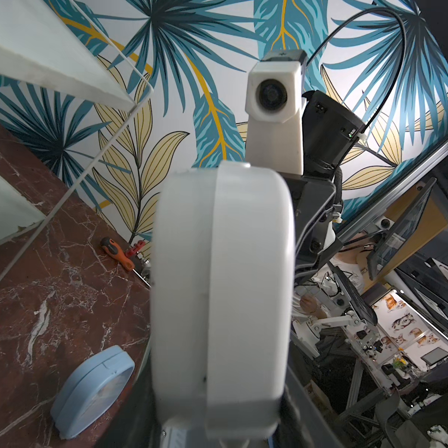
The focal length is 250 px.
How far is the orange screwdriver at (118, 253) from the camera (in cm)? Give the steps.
Actual size ≈ 10.4 cm
Edge pixels: (102, 239), (134, 268)
Size in the image = sqrt((134 - 102)^2 + (268 - 239)^2) = 43 px
Depth = focal length * actual size / size in the image = 250 * 10.4 / 43 = 60.5 cm
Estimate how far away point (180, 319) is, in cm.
6.7
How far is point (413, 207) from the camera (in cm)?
62.4
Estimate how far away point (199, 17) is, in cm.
62.3
